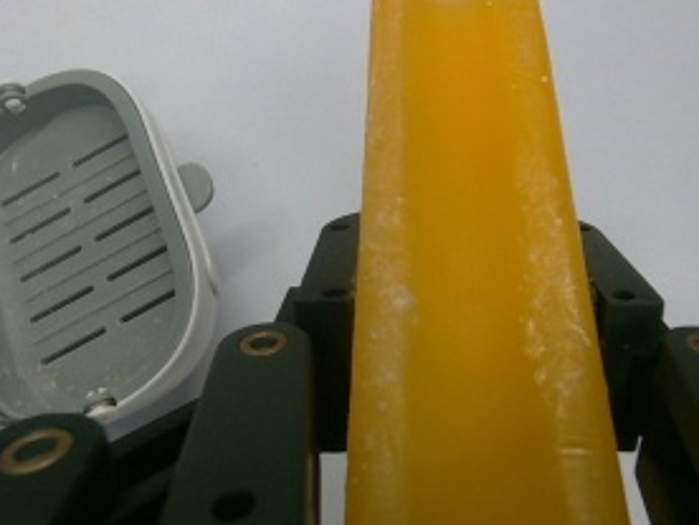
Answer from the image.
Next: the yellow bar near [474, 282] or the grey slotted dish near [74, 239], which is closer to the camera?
the yellow bar
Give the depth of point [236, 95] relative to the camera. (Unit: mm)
268 mm
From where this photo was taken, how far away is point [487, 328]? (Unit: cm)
7.4 cm
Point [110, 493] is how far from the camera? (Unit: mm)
65 mm
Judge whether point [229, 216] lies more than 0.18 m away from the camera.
yep
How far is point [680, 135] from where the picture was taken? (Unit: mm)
249 mm
